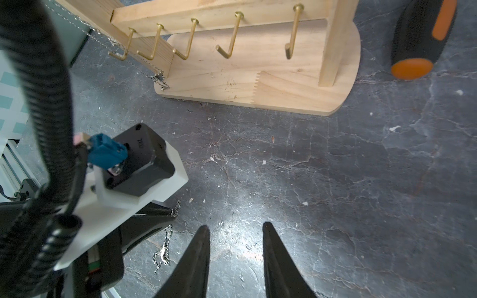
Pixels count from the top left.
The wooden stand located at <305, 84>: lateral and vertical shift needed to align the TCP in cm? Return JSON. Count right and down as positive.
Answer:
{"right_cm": 6.9, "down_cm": -6.4}
